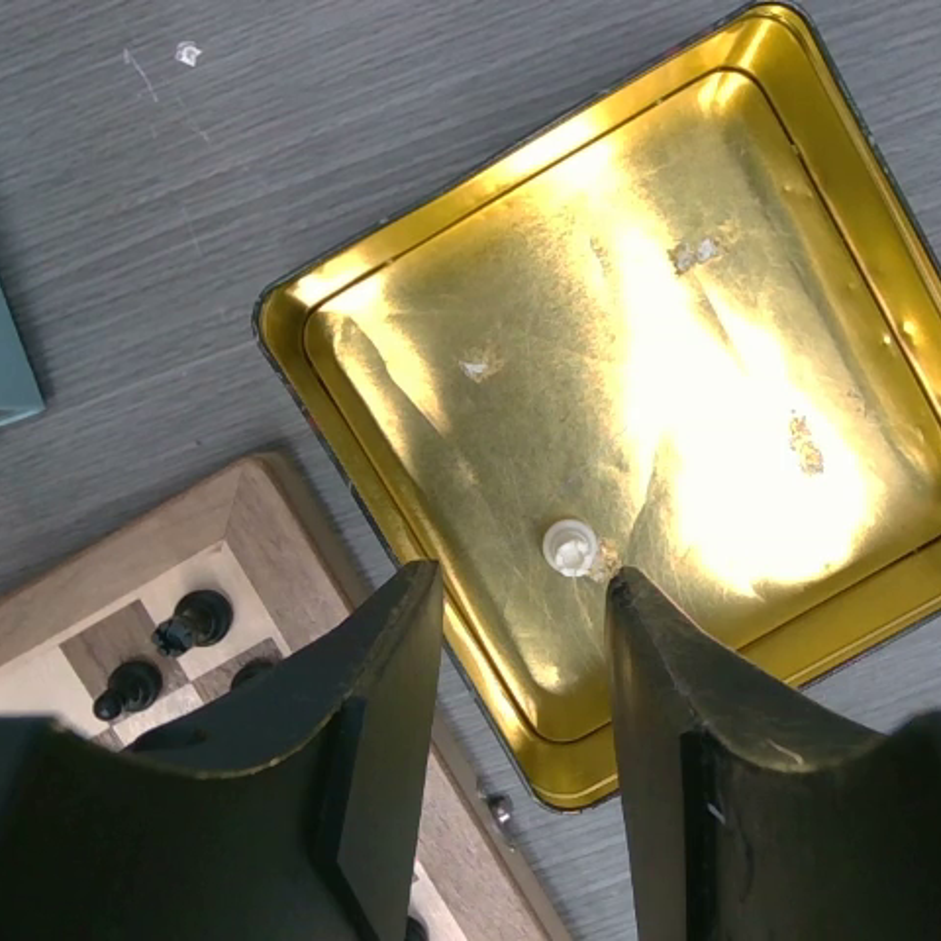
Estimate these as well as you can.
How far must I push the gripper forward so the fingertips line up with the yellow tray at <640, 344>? Roughly 13.0 centimetres
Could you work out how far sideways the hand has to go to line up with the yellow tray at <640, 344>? Right 3.8 centimetres
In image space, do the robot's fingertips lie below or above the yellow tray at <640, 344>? Below
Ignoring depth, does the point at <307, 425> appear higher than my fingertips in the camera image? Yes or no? Yes
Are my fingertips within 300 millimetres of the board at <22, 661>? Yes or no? Yes
